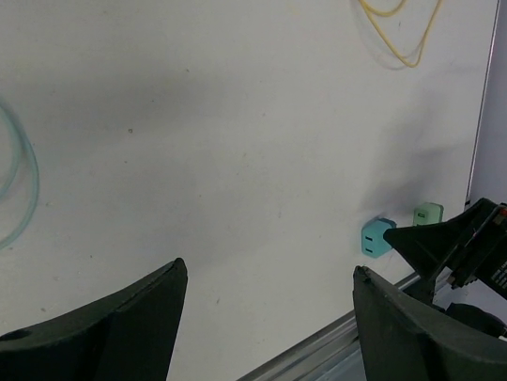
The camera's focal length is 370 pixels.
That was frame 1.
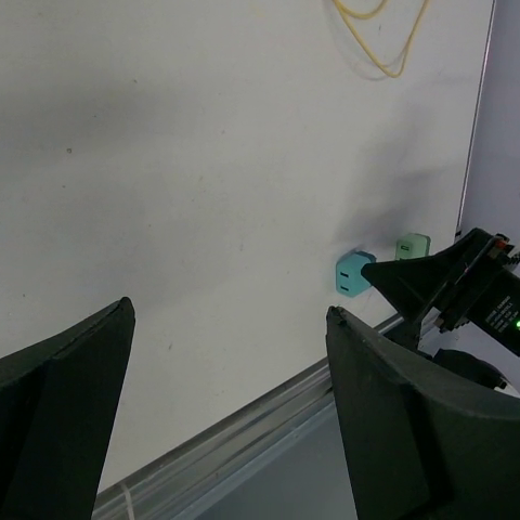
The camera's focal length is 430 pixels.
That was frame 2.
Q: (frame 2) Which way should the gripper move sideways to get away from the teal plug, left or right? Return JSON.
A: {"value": "left"}
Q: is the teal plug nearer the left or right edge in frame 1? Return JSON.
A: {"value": "right"}
